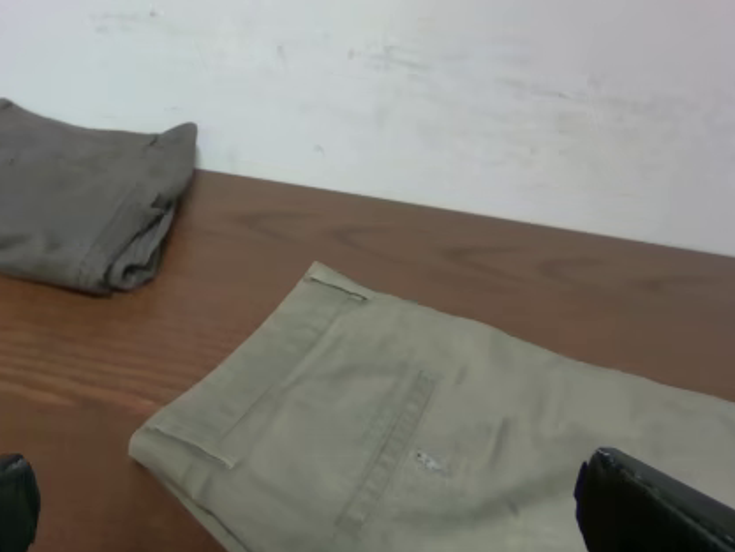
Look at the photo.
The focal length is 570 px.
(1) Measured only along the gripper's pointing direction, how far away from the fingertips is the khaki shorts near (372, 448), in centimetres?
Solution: About 17.4 cm along the axis.
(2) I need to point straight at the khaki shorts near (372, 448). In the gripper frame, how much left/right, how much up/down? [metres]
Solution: Aligning the claw with the khaki shorts near (372, 448) in the gripper's own frame takes 0.036 m to the right and 0.152 m down.
